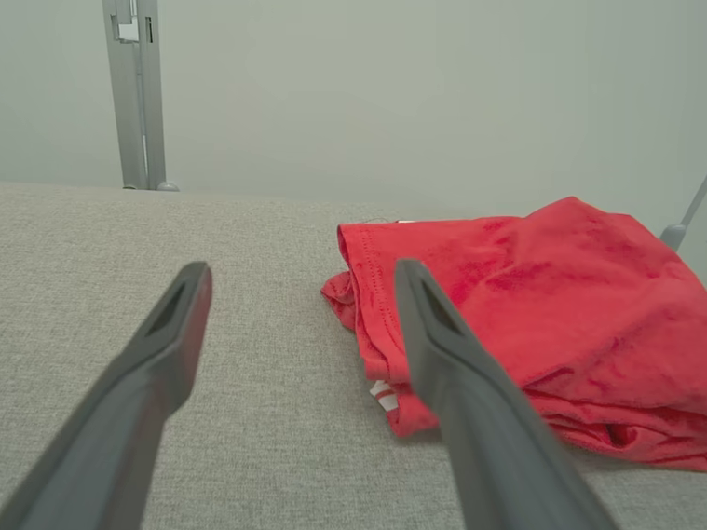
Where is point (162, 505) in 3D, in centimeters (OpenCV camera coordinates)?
(-8.3, 10.5, 19.4)

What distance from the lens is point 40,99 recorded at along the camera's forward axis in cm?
63.7

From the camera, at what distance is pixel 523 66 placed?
2.410 feet

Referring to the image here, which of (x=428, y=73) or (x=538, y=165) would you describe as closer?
(x=428, y=73)

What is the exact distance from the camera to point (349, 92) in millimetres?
718

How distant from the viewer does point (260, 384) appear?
0.839ft

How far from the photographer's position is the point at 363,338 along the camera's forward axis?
0.871 feet

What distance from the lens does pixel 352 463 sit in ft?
0.756

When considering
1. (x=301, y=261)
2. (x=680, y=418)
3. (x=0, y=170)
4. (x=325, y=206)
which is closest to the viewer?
(x=680, y=418)

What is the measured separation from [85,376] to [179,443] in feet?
0.222

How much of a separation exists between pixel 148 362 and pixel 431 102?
0.741 meters

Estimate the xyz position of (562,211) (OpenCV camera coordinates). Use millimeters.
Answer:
(126, -33, 299)

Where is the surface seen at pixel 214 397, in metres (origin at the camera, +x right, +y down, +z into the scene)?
(-0.074, 0.071, 0.242)

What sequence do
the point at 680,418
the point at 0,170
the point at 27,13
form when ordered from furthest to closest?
the point at 0,170
the point at 27,13
the point at 680,418

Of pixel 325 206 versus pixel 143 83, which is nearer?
pixel 325 206

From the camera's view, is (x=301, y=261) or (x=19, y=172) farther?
(x=19, y=172)

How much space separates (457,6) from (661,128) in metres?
0.411

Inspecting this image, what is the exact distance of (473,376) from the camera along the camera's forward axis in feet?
0.258

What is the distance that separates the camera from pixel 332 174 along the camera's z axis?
2.587 ft

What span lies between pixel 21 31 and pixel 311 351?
67.4cm

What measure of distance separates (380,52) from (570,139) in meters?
0.356

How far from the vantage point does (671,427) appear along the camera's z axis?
254 mm

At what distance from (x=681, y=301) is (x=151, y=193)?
0.436 m
